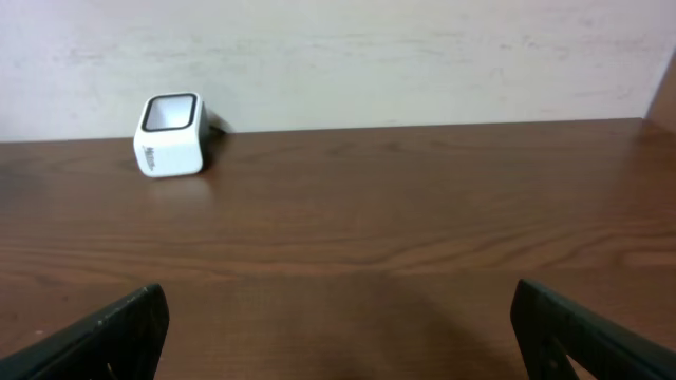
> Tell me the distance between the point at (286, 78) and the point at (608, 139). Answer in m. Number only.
0.531
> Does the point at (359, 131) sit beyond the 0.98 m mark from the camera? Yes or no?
No.
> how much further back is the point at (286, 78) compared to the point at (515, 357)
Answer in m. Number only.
0.325
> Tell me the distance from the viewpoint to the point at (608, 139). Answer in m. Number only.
0.545
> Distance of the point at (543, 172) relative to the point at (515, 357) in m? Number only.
0.305
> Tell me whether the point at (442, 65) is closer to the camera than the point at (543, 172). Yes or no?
No.
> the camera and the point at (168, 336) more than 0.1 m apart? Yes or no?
Yes.
